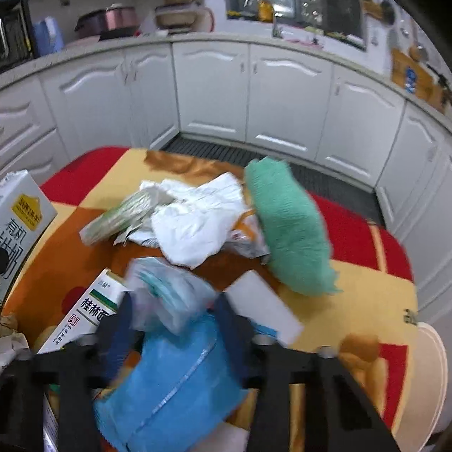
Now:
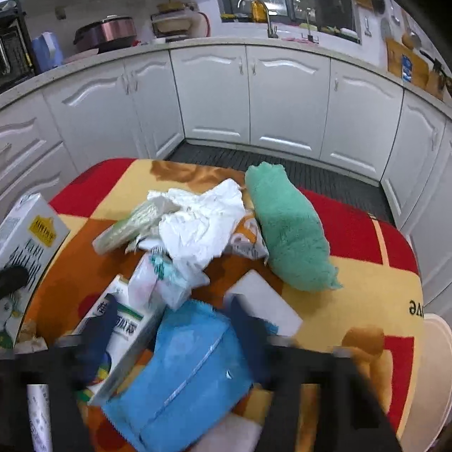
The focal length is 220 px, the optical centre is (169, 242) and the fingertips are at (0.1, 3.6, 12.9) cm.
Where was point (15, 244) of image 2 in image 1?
out of view
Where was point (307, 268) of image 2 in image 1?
[307, 270]
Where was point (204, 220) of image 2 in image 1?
[200, 214]
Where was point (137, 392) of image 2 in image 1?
[124, 397]
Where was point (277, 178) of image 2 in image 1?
[280, 174]
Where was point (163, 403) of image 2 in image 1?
[152, 410]
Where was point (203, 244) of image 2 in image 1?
[199, 240]
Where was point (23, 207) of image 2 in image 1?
[8, 184]
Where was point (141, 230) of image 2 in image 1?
[133, 221]
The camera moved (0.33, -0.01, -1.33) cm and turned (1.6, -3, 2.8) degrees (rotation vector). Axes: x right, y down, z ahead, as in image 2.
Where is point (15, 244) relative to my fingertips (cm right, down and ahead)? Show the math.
Match in image 1: out of view, so can't triangulate
Depth by eye ~ 12.7 cm
Right of the camera ~ -10.9 cm
Down from the camera ~ 0.1 cm
From the fingertips = (right, down, depth) - fingertips = (-10.9, 0.1, 12.7) - (0.1, 3.6, 12.9) = (-11.0, -3.5, -0.2) cm
Would the fingertips close on that exact spot? no
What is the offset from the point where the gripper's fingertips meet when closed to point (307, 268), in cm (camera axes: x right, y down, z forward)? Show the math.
Match in image 1: (307, 270)
Lens distortion: large, but it has little effect on this depth
Corrected for the turn = (307, 270) rotated by (-1.6, 3, -2.8) degrees = (326, 270)
Disparity in x = 326 - 307 = 19 px
Pixels from centre = 326 - 169 = 157 px
Depth = (focal length * move right - pixels from centre * move ahead) / disparity = (220 * 0.33 - 157 * (-1.33)) / 19 = (72.6 - (-208.81)) / 19 = 281.41 / 19 = 14.8 cm
Right of the camera ~ 10.9 cm
Down from the camera ~ 2.0 cm
From the fingertips = (right, down, depth) - fingertips = (10.9, 2.0, 14.8) - (0.1, 3.6, 12.9) = (10.8, -1.6, 1.9) cm
Would the fingertips close on that exact spot? no
